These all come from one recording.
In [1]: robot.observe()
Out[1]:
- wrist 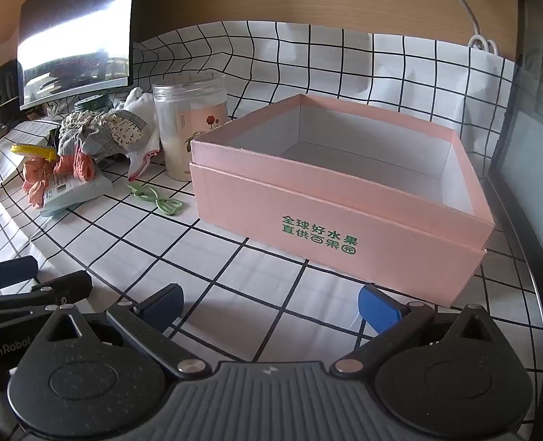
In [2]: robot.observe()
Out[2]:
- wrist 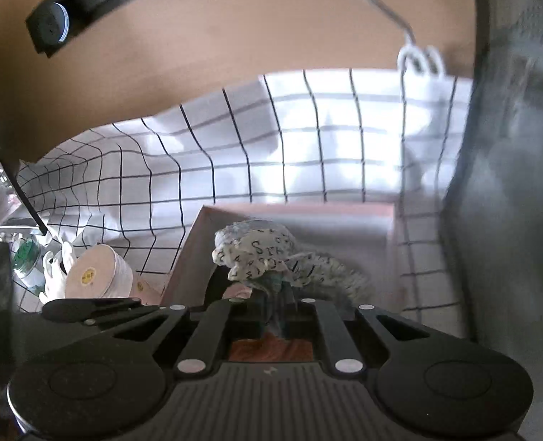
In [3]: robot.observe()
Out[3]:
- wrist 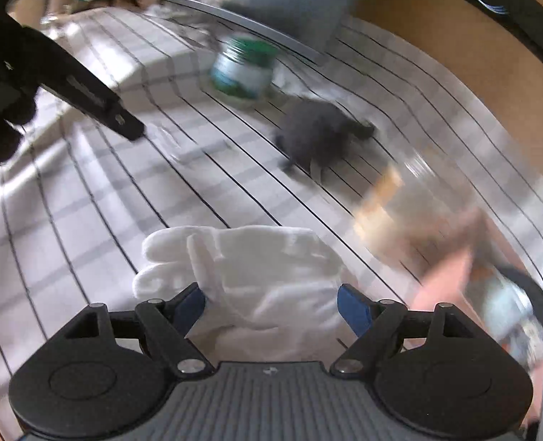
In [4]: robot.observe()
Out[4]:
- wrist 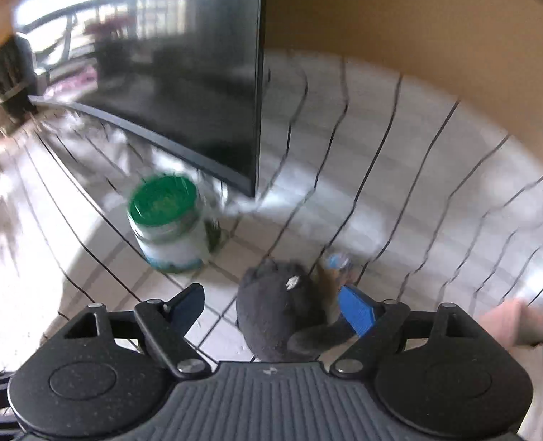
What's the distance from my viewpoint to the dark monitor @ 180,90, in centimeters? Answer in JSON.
{"value_cm": 19.1}
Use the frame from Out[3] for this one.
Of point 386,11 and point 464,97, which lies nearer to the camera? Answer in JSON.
{"value": "point 464,97"}
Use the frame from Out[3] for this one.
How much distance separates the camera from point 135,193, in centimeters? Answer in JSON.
{"value_cm": 23.3}
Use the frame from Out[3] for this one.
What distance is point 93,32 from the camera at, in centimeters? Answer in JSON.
{"value_cm": 39.7}
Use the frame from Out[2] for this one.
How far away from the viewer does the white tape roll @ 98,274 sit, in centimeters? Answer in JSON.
{"value_cm": 19.7}
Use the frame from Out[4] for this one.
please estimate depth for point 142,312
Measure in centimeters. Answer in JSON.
{"value_cm": 8.0}
